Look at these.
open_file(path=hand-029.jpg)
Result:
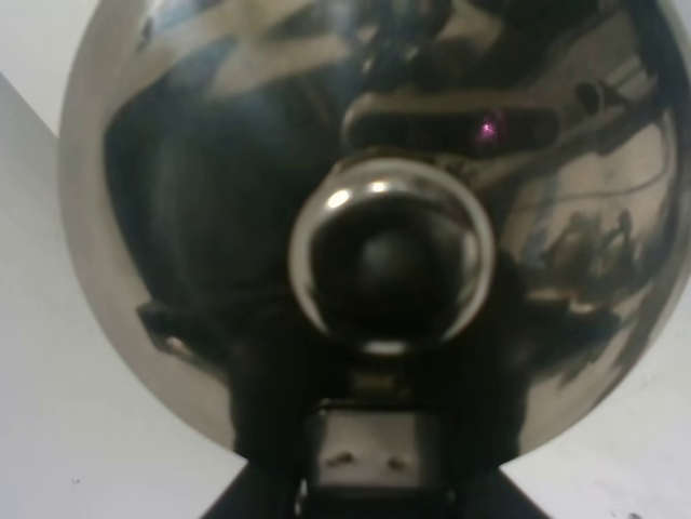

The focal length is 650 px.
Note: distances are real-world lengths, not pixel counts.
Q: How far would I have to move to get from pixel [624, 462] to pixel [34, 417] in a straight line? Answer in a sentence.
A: Taking depth into account, pixel [624, 462] and pixel [34, 417] are 32.0 cm apart.
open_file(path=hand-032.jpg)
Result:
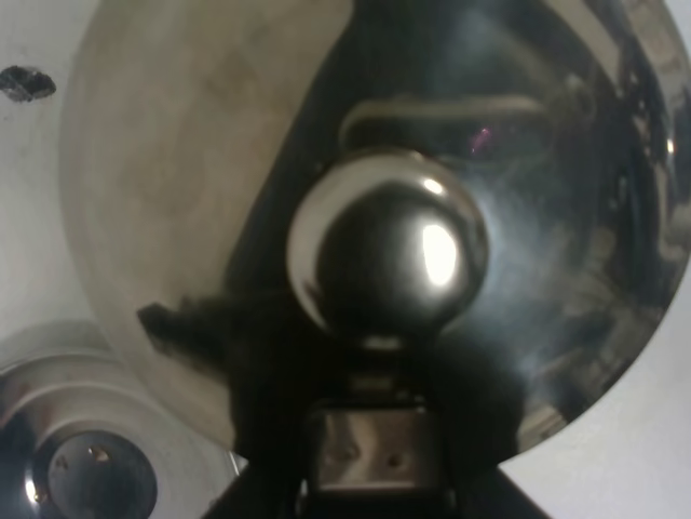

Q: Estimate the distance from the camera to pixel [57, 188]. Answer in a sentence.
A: In this image, the depth of pixel [57, 188] is roughly 18.8 cm.
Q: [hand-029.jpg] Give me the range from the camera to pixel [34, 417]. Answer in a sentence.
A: Pixel [34, 417] lies at roughly 38.7 cm from the camera.
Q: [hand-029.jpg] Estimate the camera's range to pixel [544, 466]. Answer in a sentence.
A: In camera coordinates, pixel [544, 466] has a depth of 34.1 cm.
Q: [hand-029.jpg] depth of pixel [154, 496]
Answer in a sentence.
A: Along the camera's viewing axis, pixel [154, 496] is 42.4 cm out.
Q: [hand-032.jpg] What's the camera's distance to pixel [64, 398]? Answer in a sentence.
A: Relative to the camera, pixel [64, 398] sits at a depth of 19.8 cm.
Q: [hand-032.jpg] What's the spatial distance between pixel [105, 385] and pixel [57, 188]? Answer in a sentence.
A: Measured in 3D, the distance from pixel [105, 385] to pixel [57, 188] is 5.9 cm.
